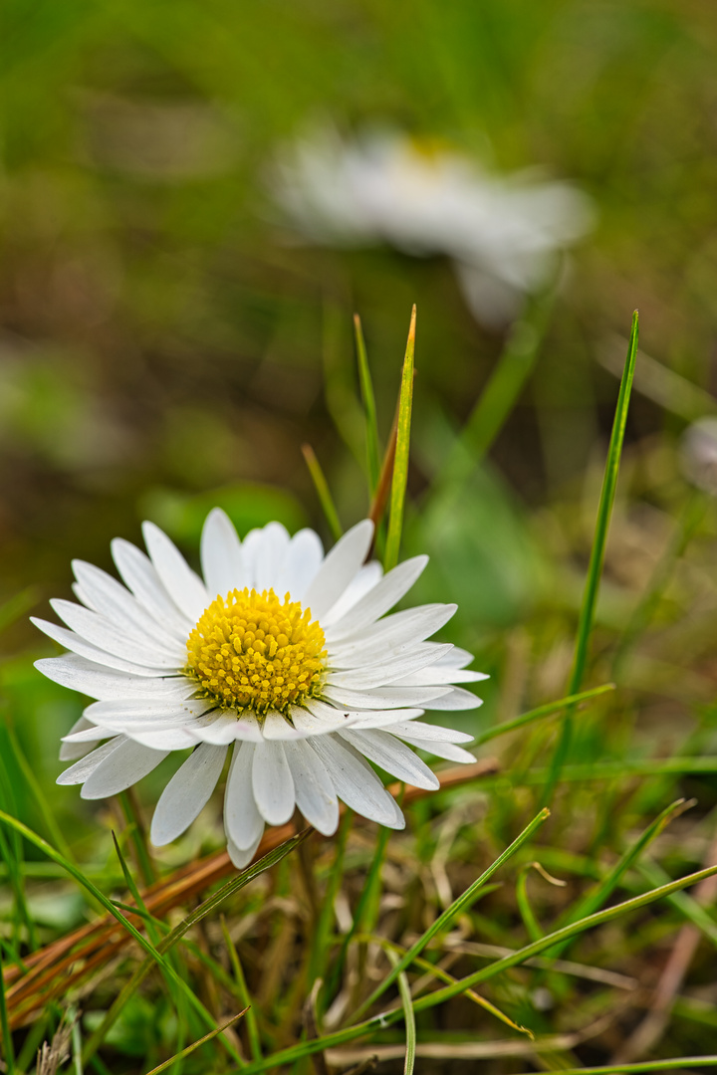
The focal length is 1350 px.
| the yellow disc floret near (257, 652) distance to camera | 0.075 meters |
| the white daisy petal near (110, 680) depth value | 0.074 meters |
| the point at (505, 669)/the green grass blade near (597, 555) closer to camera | the green grass blade near (597, 555) |
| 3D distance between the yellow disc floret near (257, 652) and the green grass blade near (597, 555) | 0.021 meters |
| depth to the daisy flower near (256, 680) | 0.074 meters |
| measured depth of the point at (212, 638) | 0.076 meters |
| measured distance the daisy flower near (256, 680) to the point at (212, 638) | 0.004 meters |
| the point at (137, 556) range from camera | 0.082 meters |
